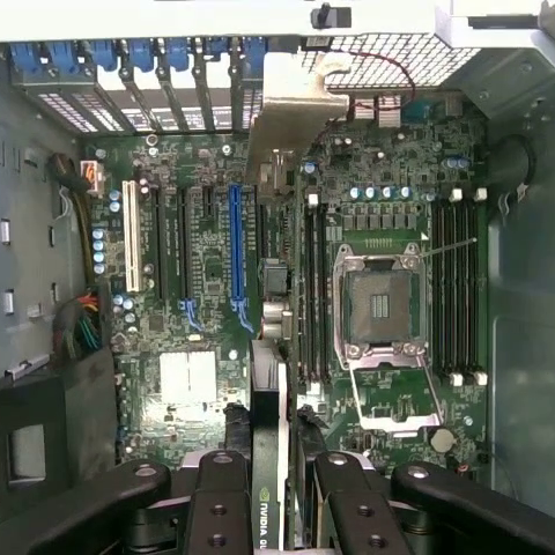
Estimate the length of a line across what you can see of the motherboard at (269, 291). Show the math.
True size ≈ 30.3 cm
Opposite edges: (112, 295), (484, 287)
Apparent size = √((484 - 112)² + (295 - 287)²) = 372 px
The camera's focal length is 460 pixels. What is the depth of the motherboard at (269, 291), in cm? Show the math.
Distance = focal length × true size / apparent size = 460 × 30.3 / 372 = 37.5 cm
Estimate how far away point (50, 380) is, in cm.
24.8
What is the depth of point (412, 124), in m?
0.36
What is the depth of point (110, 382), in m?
0.34
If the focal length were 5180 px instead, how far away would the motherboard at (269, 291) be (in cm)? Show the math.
Distance = focal length × true size / apparent size = 5180 × 30.3 / 372 = 421.9 cm
